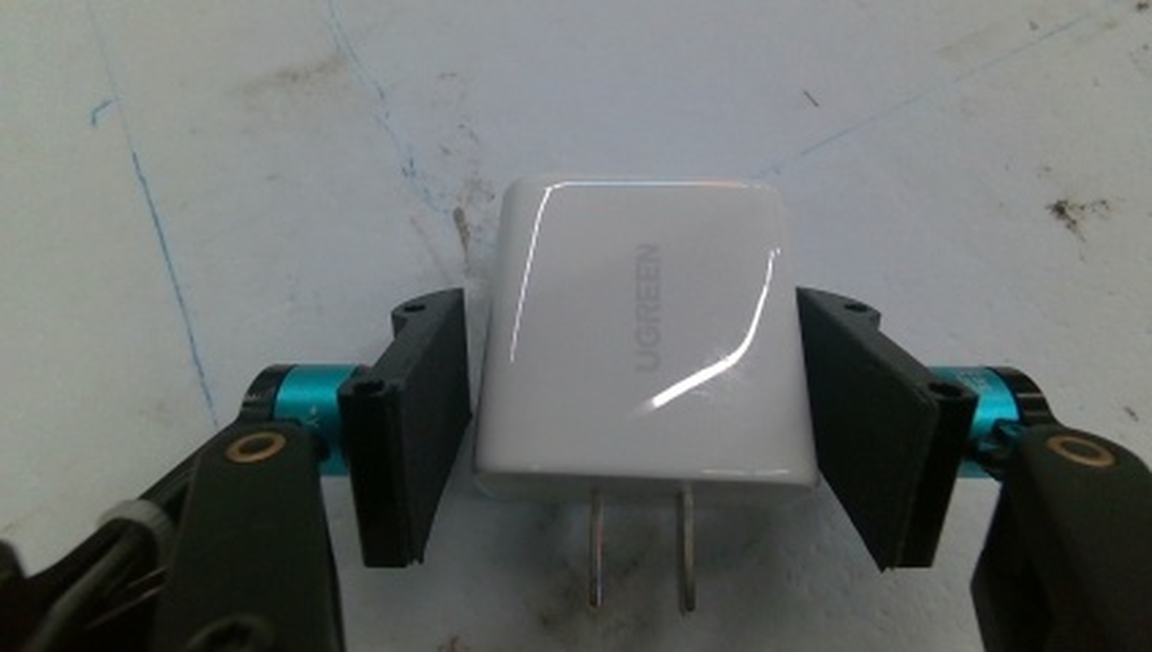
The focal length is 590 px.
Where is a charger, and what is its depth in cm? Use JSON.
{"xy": [645, 387], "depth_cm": 7.8}
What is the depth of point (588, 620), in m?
0.09
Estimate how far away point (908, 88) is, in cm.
14.0
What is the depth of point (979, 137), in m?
0.13
